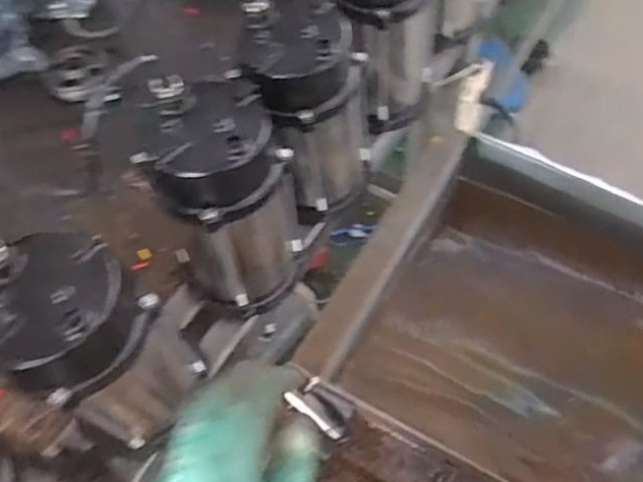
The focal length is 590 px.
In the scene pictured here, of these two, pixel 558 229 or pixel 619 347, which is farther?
pixel 558 229

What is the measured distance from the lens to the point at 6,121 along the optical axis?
106.0 cm

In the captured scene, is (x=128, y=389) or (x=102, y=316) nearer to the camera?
(x=102, y=316)

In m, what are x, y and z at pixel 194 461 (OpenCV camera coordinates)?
(-0.079, 0.140, 0.385)

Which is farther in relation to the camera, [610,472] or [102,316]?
[610,472]

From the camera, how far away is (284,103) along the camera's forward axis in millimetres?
613

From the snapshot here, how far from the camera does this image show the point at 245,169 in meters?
0.547

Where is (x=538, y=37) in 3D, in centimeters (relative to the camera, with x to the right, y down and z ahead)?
(75.0, -70.3, 199.4)

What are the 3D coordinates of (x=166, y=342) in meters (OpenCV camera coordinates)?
(-0.159, 0.105, 0.635)

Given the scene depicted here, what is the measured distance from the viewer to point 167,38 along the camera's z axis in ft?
3.408

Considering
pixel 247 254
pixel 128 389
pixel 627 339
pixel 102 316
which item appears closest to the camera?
pixel 102 316

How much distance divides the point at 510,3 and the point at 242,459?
2314mm

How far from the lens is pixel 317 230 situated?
780mm

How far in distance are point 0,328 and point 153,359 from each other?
200 mm

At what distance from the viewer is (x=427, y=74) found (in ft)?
2.801

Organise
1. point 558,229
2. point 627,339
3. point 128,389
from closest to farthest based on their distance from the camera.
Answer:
point 128,389, point 627,339, point 558,229

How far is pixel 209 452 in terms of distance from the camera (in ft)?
1.261

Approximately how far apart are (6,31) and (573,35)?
5.282ft

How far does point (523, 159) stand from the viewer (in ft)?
2.743

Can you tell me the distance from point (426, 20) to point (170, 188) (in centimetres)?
40.7

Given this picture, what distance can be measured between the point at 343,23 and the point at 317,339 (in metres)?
0.358

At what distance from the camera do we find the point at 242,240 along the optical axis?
65.8 centimetres

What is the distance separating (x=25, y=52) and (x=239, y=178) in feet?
1.945
